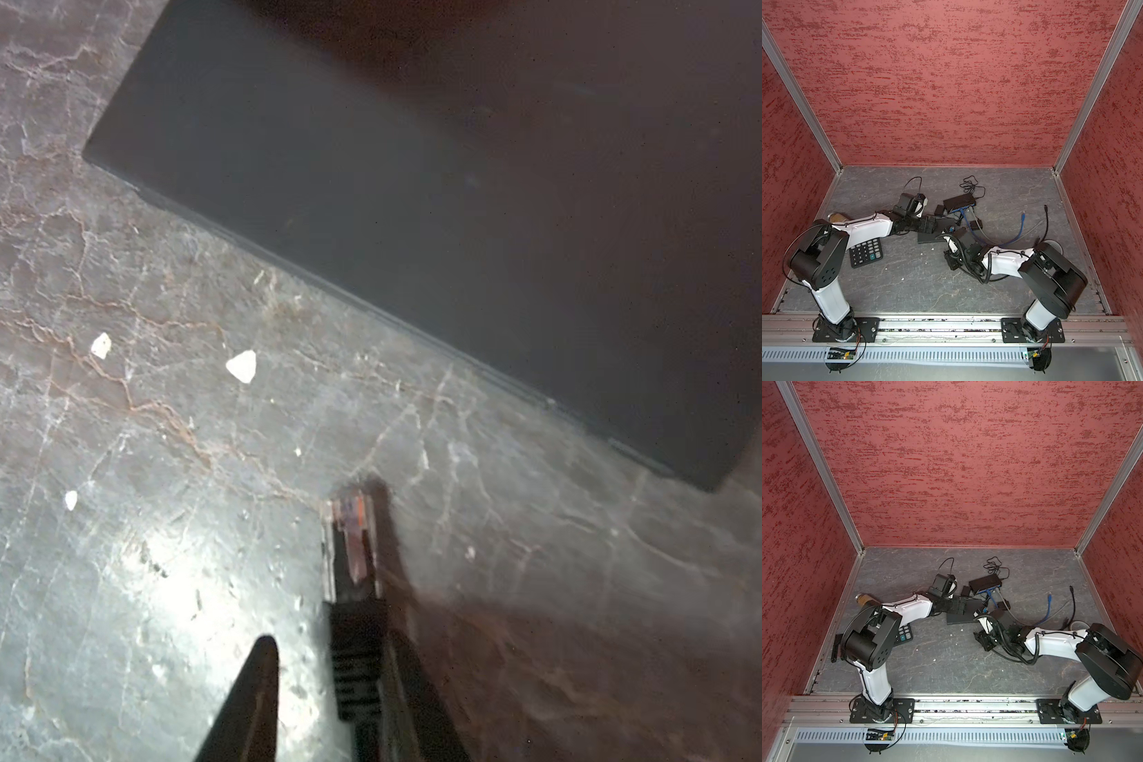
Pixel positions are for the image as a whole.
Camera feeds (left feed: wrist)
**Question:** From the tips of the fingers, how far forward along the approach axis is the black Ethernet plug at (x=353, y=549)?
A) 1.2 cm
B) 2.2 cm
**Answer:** B)

